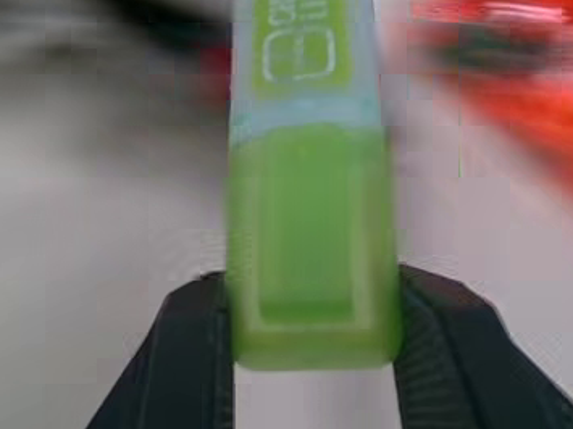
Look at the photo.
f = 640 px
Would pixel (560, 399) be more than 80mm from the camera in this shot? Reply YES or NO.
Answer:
NO
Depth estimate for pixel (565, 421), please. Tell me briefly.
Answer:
64mm.
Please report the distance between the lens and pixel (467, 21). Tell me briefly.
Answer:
I'd say 323mm.
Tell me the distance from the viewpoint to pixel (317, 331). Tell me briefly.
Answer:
Maybe 86mm.
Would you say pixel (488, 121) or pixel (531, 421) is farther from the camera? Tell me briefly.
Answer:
Looks like pixel (488, 121).
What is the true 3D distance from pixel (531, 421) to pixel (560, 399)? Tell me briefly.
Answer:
approx 5mm
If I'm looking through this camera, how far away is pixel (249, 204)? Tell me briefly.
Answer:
Roughly 96mm.
